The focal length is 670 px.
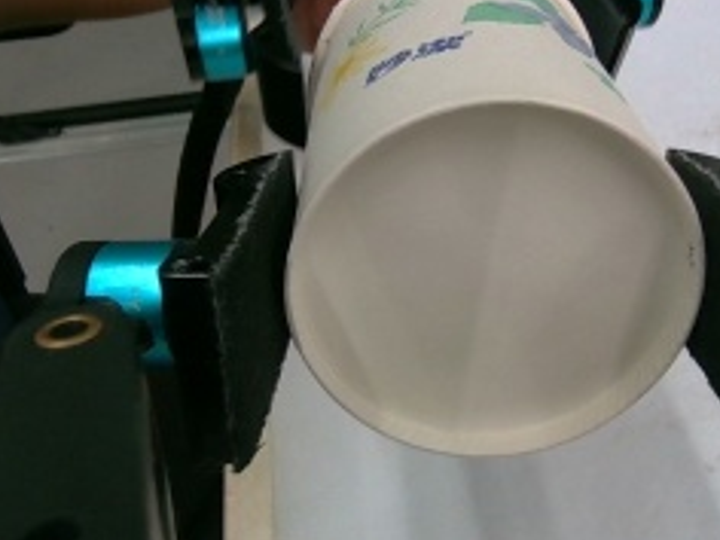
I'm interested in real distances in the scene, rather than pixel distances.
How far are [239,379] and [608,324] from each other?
47mm

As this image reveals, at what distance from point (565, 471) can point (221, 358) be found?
13.7cm

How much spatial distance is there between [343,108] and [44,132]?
1513 mm

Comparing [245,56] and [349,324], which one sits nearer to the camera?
[349,324]

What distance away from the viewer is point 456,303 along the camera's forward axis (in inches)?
3.33

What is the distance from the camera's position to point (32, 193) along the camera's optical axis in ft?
4.45

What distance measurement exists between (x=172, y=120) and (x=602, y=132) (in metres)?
1.51

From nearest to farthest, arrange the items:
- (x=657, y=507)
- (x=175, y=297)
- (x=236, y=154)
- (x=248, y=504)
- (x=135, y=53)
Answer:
(x=175, y=297) → (x=657, y=507) → (x=248, y=504) → (x=236, y=154) → (x=135, y=53)

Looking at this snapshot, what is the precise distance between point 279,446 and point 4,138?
1.42m

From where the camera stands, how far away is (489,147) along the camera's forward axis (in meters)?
0.07

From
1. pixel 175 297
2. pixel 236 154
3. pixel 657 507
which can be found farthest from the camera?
pixel 236 154

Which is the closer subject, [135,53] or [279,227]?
[279,227]

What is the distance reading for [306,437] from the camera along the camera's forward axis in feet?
0.67

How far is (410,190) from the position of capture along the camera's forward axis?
0.256ft

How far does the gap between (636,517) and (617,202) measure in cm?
12.7

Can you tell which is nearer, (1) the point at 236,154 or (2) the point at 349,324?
(2) the point at 349,324

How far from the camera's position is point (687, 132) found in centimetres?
27.3

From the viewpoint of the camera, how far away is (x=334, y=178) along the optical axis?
78 mm

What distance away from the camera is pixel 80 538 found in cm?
5.0

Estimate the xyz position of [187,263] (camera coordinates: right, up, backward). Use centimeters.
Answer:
(-1.9, 0.1, -7.6)

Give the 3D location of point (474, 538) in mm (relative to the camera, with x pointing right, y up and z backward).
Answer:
(30, -70, -175)

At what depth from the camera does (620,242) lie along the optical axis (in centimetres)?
7.9

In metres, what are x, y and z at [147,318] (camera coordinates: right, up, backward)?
(-0.024, -0.005, -0.078)
